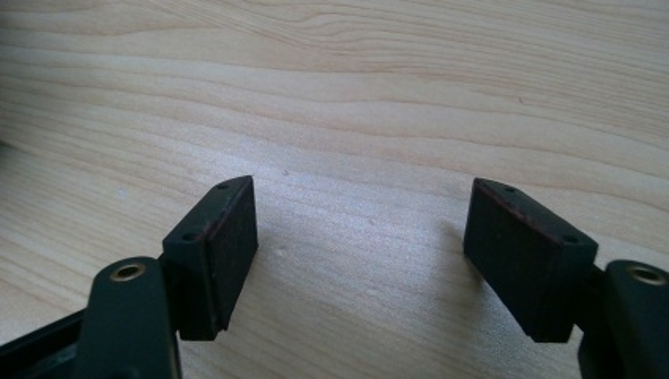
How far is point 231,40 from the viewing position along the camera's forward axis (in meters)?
0.154

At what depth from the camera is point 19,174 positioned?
12.0cm

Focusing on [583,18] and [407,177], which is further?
[583,18]

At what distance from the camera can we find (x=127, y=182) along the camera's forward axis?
0.389 feet

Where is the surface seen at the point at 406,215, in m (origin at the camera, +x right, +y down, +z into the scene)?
(0.024, 0.009, 0.115)

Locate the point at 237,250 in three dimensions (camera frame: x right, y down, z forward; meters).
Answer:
(-0.022, 0.014, 0.079)

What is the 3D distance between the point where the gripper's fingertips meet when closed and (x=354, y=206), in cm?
0.4

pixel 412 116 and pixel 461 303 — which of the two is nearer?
pixel 461 303

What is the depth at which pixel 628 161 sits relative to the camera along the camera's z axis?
0.128m

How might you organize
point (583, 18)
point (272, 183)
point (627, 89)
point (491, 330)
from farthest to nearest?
1. point (583, 18)
2. point (627, 89)
3. point (272, 183)
4. point (491, 330)

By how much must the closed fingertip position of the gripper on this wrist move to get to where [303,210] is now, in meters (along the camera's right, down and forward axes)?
(-0.019, 0.001, 0.003)

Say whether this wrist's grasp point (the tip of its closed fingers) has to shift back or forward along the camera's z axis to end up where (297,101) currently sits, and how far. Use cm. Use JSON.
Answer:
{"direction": "forward", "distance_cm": 2.5}

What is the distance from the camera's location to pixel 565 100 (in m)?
0.142

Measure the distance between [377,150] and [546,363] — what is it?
0.083 meters

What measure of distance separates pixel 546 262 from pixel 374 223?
5.6cm

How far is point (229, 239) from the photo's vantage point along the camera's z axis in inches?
2.93

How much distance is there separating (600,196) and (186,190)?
5.71 inches

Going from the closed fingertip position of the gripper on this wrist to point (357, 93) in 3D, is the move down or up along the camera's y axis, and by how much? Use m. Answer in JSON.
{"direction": "up", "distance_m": 0.045}

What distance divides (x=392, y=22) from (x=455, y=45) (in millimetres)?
31

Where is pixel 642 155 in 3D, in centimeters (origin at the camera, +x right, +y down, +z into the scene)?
(11.8, -1.3, 13.0)

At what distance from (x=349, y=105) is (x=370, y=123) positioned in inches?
0.48

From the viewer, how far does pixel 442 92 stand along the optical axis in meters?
0.141

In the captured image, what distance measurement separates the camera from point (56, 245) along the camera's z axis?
4.23 inches

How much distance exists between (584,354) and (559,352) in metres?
0.034

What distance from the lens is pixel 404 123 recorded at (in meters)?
0.133

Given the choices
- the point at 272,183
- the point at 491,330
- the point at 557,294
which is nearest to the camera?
the point at 557,294
